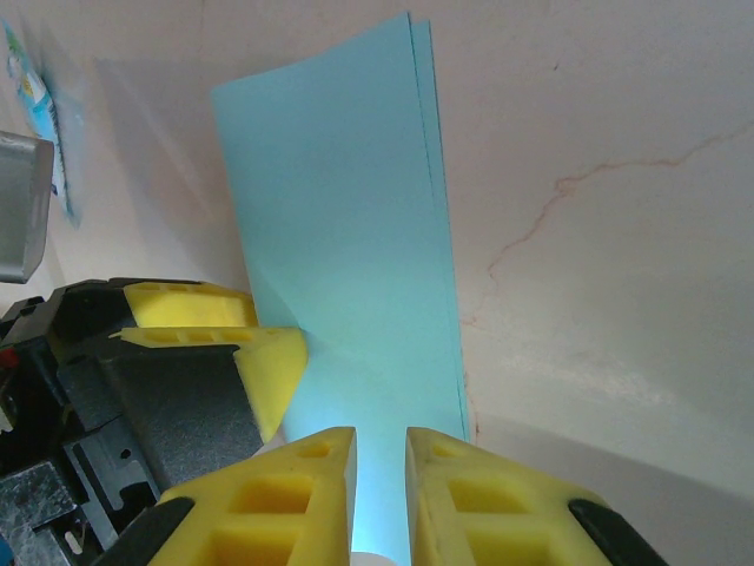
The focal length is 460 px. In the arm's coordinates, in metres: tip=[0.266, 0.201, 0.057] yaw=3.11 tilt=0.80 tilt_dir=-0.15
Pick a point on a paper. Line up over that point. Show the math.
Paper: pixel (331, 136)
Spot straight below the gripper: (503, 365)
Error right in the image ~ -0.069 m
Error up in the image ~ 0.055 m
Image right, in the arm's axes = (cos(yaw), sin(yaw)) = (cos(3.11), sin(3.11)) = (-1.000, 0.032)
Image up, in the arm's axes = (-sin(yaw), cos(yaw)) = (-0.032, -1.000)
Move = error right * image right + error up * image up = -0.069 * (-1.000, 0.032) + 0.055 * (-0.032, -1.000) = (0.067, -0.057) m
Goal = tip + move = (0.266, 0.201) + (0.067, -0.057) = (0.333, 0.144) m
Distance to move = sqrt(0.067**2 + (-0.057)**2) = 0.088 m
Already lined up (within 0.02 m)? 0.088 >= 0.02, so no
